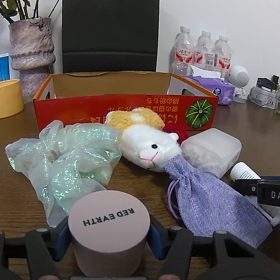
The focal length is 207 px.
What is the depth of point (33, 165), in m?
0.22
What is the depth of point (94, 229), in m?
0.12
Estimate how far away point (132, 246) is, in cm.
11.2
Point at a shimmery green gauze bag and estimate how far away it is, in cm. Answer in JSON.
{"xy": [67, 163], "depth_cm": 19.6}
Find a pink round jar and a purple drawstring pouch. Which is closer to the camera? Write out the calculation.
Pink round jar: pixel (108, 227), depth: about 12.3 cm
Purple drawstring pouch: pixel (214, 202), depth: about 19.2 cm
Comparison: 12.3 < 19.2
Closer: pink round jar
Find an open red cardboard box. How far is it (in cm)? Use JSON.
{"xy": [84, 107], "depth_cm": 31.5}
